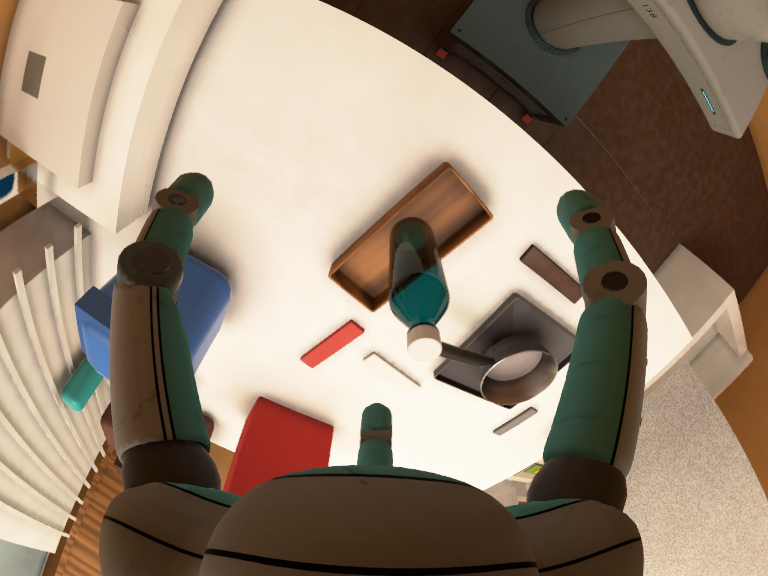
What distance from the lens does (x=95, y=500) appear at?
76.0 centimetres

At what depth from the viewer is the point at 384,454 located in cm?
17.4

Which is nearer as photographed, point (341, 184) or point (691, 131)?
point (341, 184)

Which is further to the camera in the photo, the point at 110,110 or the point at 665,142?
the point at 665,142

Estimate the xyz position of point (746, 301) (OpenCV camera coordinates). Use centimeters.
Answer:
(300.9, 11.2, 146.4)

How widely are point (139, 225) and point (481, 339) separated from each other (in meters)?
0.62

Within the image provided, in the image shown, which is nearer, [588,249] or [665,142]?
[588,249]

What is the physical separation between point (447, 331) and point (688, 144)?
67.03 inches

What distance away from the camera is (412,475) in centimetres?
3.3

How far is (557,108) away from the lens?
2.581 feet

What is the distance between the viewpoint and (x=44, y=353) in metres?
0.37

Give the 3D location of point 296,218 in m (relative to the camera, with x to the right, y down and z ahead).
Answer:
(-0.121, -0.096, 0.431)

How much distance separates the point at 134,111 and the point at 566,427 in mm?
450

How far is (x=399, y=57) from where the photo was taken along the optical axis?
0.31 metres

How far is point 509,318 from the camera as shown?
51.5cm

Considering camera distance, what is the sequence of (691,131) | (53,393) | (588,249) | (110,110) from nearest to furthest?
(588,249)
(110,110)
(53,393)
(691,131)

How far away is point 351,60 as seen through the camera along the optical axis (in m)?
0.32

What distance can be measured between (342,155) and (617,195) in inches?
56.58

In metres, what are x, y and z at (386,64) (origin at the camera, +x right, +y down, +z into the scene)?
(0.003, -0.262, 0.318)

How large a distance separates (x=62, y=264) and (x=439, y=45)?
1.27m

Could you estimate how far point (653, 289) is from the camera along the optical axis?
1.569ft

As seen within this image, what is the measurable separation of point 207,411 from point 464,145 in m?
0.82

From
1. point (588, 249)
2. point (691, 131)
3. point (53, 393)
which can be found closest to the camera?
point (588, 249)
